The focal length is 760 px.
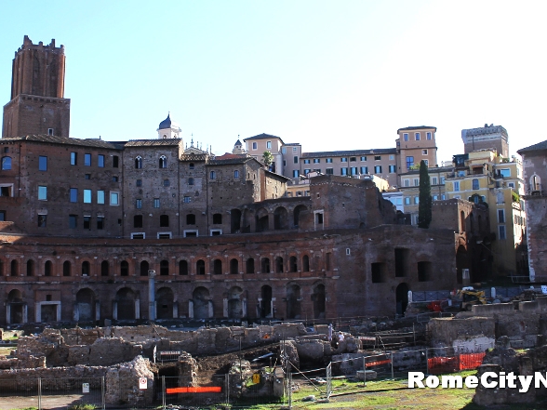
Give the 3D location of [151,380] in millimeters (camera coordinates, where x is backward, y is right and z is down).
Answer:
(-30131, -4814, 6923)

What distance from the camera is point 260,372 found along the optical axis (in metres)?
31.4

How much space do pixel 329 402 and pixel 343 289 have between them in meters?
33.1

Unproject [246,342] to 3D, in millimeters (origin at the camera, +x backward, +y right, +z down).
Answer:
(-43725, -1516, 7886)

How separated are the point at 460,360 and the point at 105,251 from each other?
4093 cm

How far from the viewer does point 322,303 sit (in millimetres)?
64931

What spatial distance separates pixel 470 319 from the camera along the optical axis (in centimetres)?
3934

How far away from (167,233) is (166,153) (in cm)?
796

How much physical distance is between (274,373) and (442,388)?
22.1 ft

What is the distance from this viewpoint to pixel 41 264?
6565 centimetres

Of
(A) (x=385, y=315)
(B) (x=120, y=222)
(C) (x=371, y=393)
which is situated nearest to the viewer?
(C) (x=371, y=393)

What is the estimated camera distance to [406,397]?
28.8 m

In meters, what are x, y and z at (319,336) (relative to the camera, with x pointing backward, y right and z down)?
(-42.11, 2.55, 7.25)

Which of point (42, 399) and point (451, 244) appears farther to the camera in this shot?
point (451, 244)

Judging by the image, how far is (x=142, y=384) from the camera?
97.5 ft

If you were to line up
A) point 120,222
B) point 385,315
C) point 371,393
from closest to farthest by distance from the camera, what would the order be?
point 371,393, point 385,315, point 120,222

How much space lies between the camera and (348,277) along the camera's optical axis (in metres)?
61.9

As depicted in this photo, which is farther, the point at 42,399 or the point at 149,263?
the point at 149,263

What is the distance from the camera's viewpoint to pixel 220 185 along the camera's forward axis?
76.3 meters

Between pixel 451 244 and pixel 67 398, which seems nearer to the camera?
pixel 67 398

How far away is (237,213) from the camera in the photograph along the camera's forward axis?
76.4m

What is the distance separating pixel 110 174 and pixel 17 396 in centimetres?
4362

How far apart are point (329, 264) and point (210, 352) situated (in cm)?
2226
